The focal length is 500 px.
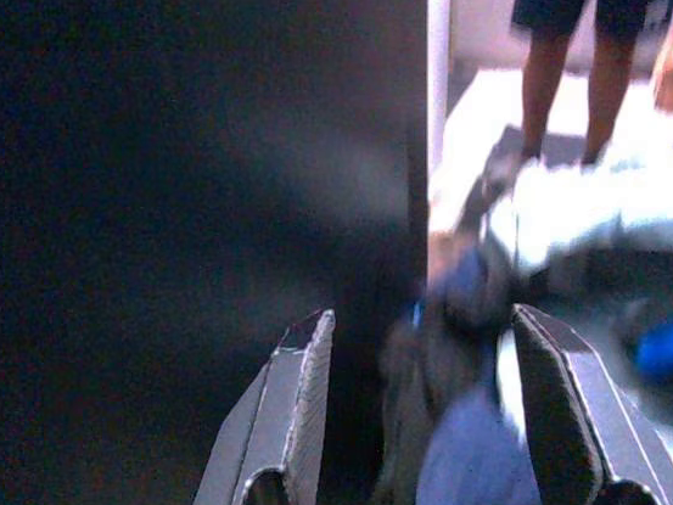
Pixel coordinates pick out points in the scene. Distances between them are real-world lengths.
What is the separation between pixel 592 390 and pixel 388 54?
342 mm

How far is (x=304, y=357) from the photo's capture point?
0.284 ft

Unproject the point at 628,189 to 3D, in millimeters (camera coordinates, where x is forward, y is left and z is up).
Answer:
(361, -218, 47)

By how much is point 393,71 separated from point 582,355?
345mm

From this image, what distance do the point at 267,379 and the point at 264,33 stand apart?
0.190m

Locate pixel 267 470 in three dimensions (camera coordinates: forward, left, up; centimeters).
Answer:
(6.9, 1.0, -3.0)

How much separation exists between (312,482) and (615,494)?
0.155 feet

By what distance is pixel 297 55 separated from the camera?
25.9 centimetres

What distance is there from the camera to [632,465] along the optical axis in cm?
6.4

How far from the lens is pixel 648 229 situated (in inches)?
13.57

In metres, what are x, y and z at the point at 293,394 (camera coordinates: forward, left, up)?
(0.080, 0.007, -0.023)

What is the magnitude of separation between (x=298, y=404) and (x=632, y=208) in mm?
360

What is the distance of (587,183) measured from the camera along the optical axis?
39.7cm

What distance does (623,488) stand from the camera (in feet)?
0.207

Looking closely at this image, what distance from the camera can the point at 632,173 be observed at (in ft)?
1.226

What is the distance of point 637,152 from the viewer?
1.280 ft

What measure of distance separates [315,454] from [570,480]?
0.043 meters

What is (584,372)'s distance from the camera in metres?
0.078
